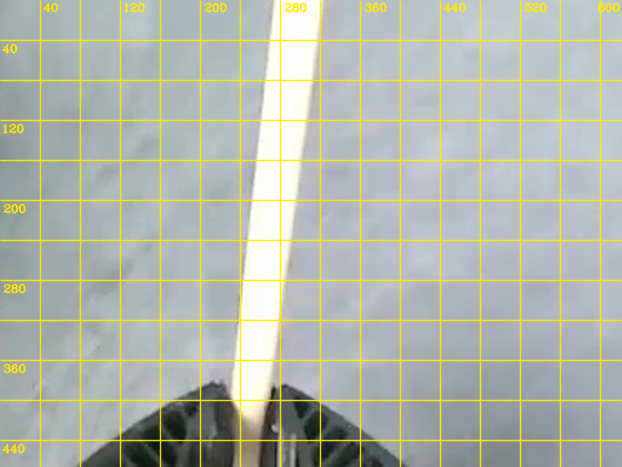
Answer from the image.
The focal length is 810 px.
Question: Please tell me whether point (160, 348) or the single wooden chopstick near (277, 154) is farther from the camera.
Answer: Point (160, 348)

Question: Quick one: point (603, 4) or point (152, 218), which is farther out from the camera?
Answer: Point (603, 4)

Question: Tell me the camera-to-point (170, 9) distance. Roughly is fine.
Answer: 30 centimeters

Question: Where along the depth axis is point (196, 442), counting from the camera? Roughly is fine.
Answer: 12 centimeters

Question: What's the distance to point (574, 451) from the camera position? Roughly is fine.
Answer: 32 centimeters

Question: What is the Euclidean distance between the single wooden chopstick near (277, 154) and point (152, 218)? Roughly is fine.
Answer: 17 centimeters

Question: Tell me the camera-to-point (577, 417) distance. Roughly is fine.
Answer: 32 centimeters

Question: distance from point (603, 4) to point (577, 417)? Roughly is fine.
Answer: 17 centimeters

